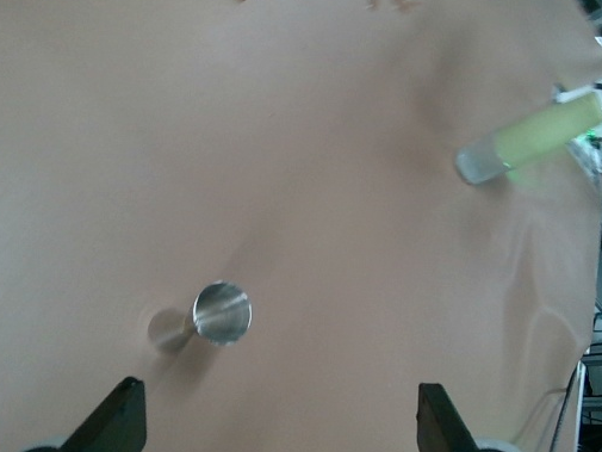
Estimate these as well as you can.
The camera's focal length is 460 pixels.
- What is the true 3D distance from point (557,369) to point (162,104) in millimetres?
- Close to 775 millimeters.
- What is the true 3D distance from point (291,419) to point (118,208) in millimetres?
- Close to 276 millimeters.
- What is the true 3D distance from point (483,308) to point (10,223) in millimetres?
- Close to 647 millimeters.
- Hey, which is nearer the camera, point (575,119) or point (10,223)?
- Should be point (10,223).
